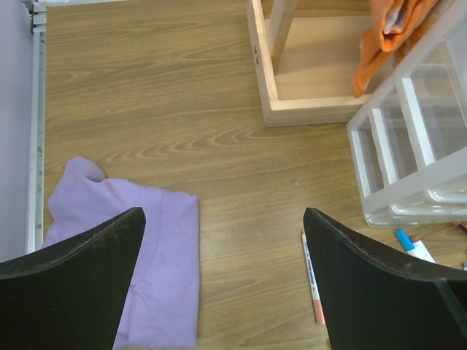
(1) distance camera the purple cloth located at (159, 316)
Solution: Along the camera's viewing axis, the purple cloth located at (159, 316) is 33 cm out.
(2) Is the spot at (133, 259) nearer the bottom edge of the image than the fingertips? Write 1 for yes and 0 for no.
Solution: 1.
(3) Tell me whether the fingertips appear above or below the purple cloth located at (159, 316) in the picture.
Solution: In the picture, the fingertips are above the purple cloth located at (159, 316).
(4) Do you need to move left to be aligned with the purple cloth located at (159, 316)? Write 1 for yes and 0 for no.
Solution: 1
